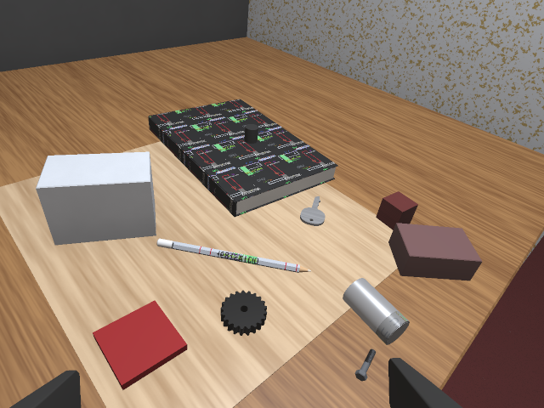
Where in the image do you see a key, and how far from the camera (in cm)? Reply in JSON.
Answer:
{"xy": [313, 214], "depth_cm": 41.9}

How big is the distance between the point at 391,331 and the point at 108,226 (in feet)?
0.856

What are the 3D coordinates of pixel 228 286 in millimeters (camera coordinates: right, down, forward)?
(-38, 73, 331)

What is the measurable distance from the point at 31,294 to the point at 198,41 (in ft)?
2.433

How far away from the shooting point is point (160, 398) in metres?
0.251

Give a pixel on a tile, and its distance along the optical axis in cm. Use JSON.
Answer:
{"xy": [139, 343], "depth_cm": 27.3}

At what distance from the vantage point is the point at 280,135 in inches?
20.54

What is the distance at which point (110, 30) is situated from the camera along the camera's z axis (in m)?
0.737

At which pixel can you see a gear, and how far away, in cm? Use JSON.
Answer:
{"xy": [243, 313], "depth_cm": 30.0}

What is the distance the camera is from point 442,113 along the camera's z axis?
0.705 metres

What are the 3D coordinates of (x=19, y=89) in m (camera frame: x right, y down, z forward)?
(-0.400, -0.181, 0.597)

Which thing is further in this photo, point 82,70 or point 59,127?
point 82,70

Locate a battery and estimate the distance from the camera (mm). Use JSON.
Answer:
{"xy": [376, 311], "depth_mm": 298}

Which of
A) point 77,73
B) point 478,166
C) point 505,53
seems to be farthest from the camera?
point 77,73

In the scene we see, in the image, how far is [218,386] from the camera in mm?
262

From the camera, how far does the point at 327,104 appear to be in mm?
686

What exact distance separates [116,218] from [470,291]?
1.108 feet

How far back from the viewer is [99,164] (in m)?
0.342

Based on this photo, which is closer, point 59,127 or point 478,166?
point 59,127

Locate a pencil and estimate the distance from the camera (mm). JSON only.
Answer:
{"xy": [231, 256], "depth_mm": 352}

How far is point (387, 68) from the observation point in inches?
29.46

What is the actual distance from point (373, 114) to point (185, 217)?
42.2 cm

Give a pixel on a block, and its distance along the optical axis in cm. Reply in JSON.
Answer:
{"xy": [433, 252], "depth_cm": 35.3}
